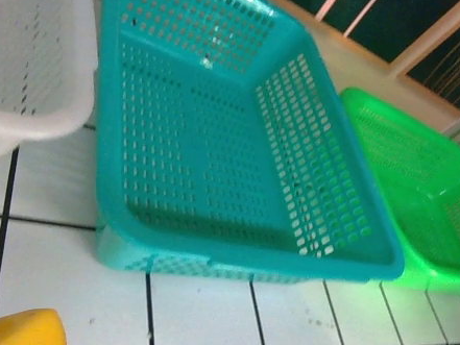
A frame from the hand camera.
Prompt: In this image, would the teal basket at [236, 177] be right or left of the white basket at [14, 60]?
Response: right

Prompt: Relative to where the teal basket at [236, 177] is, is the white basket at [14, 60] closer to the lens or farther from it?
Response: closer

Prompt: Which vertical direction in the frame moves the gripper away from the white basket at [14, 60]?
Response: down

